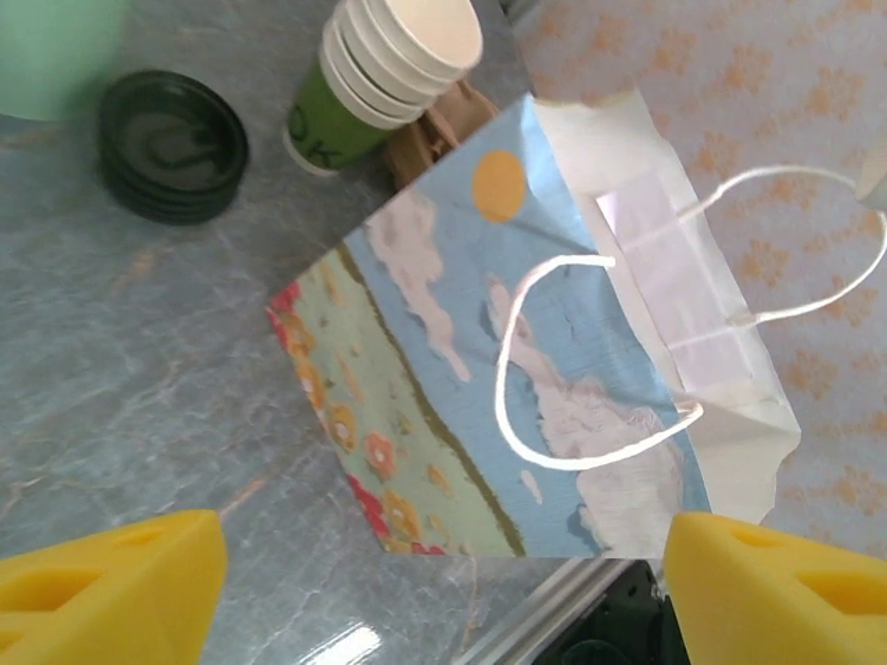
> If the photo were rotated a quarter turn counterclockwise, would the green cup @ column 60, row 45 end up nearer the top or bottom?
bottom
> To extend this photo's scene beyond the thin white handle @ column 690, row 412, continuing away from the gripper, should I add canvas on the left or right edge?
right
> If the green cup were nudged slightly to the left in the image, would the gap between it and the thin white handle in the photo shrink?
no
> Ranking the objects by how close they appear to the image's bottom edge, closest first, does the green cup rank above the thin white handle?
no
